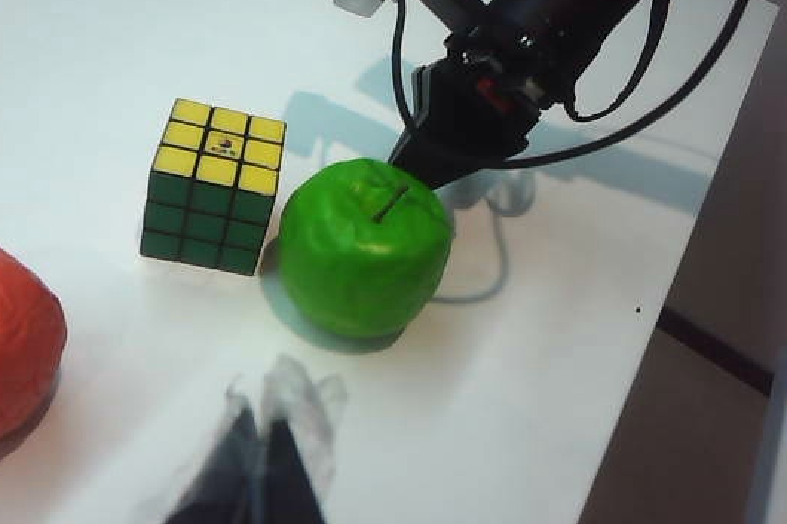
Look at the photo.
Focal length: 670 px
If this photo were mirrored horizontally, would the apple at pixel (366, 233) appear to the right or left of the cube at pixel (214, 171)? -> left
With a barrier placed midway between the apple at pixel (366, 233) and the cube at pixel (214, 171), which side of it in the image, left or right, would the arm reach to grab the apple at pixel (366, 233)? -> right
